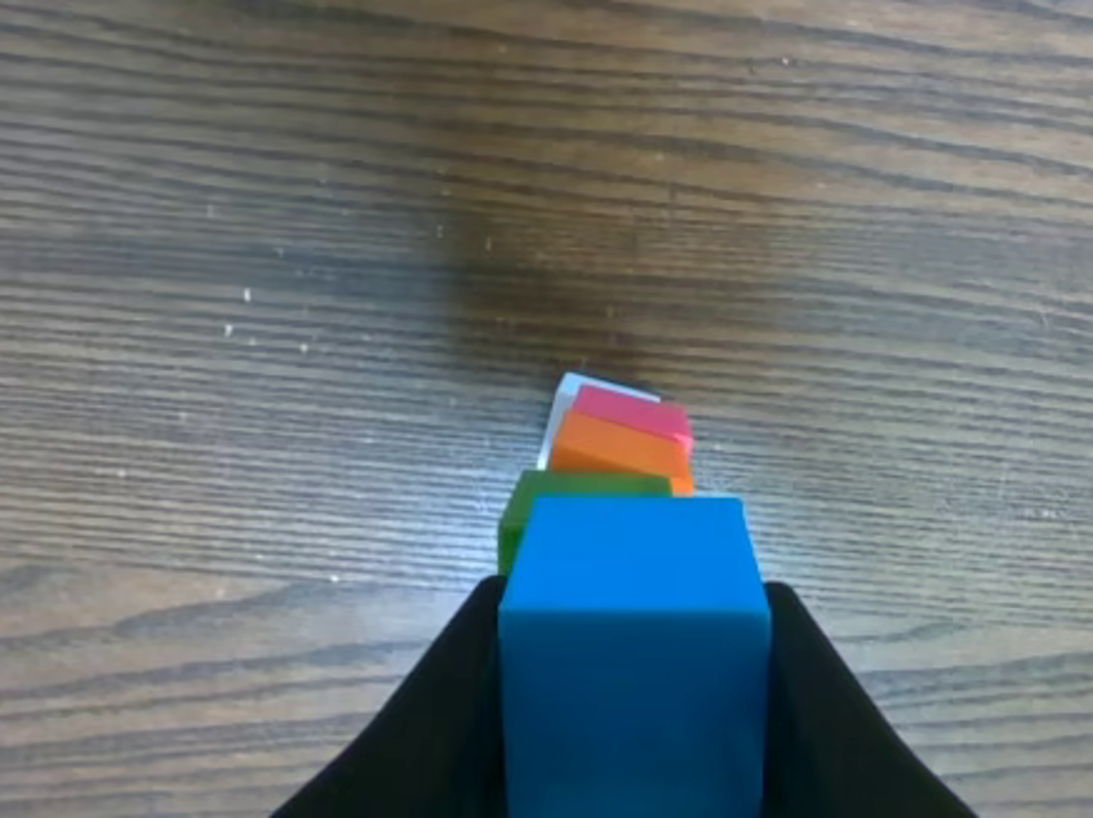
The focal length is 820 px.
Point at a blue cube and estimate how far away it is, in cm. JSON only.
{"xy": [636, 619], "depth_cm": 8.0}
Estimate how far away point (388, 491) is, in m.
0.225
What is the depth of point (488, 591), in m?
0.096
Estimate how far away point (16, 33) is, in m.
0.209
